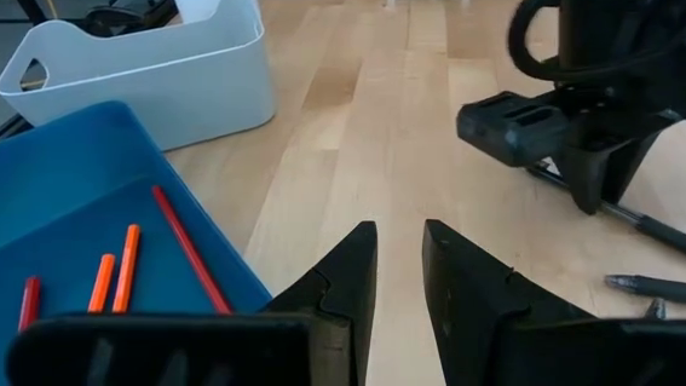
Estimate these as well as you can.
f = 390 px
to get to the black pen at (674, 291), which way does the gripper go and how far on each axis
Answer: Right by 165mm / down by 83mm / forward by 88mm.
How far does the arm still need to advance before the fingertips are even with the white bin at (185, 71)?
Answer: Around 205mm.
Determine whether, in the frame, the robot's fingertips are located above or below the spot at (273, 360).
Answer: Above.
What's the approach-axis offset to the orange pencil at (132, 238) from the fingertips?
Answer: Around 134mm.
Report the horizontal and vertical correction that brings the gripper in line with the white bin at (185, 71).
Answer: Left by 146mm / up by 26mm.
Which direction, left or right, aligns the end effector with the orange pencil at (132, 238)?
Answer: Left.
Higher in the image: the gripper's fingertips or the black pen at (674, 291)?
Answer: The gripper's fingertips.
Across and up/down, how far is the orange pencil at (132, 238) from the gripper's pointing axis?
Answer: Left by 167mm / down by 76mm.
